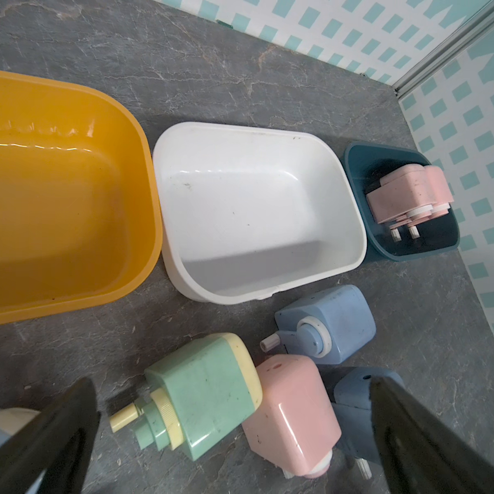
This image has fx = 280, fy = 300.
- What lateral offset do the fingertips have to make up to be aligned with the green sharpener at [206, 394], in centimeters?
- To be in line with the green sharpener at [206, 394], the fingertips should slide 1.5 cm left.
- How far forward along the tool axis does the green sharpener at [206, 394] sit relative to the gripper's fingertips, in centimeters?
- The gripper's remaining advance to be level with the green sharpener at [206, 394] is 5.6 cm.
